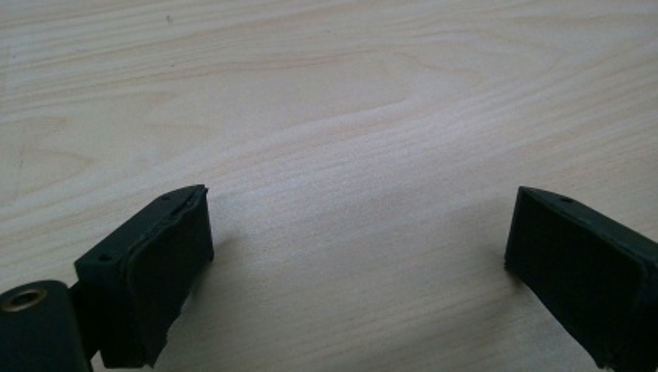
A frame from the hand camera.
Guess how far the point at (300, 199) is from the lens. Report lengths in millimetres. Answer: about 108 millimetres
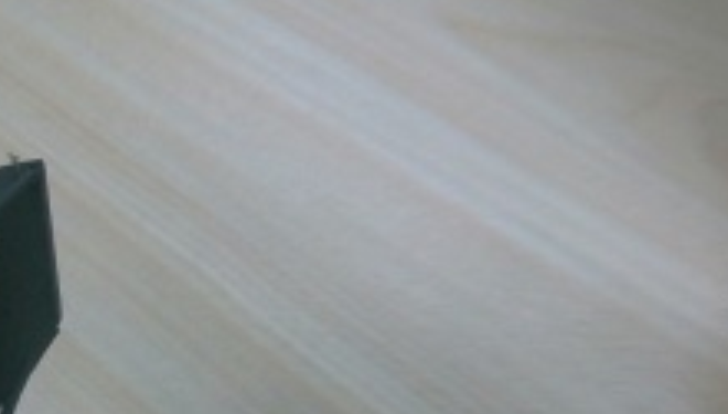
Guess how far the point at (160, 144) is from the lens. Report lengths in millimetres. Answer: about 193 millimetres
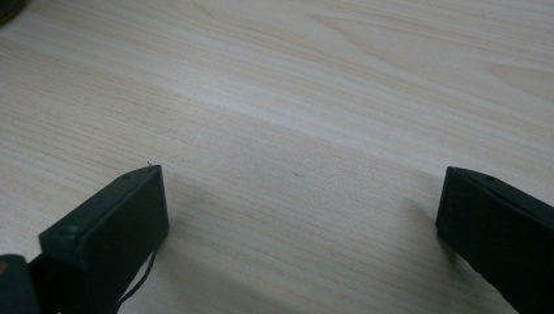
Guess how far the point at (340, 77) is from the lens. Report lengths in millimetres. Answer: about 135 millimetres
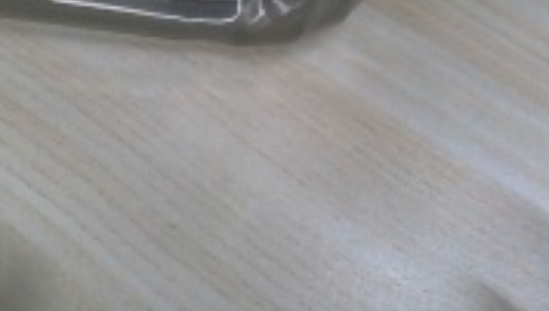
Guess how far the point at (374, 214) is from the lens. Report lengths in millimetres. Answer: about 116 millimetres
